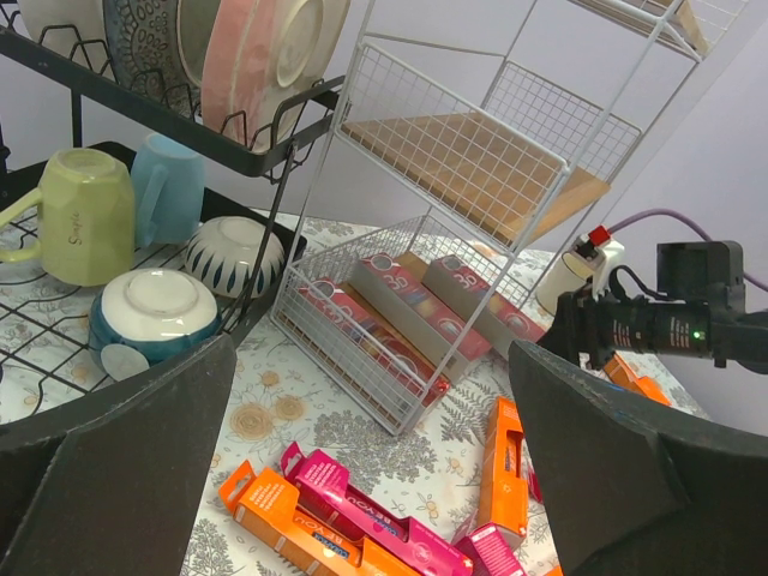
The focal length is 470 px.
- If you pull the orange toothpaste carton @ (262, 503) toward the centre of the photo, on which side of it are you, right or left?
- Right.
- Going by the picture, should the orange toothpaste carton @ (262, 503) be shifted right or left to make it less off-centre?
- Right.
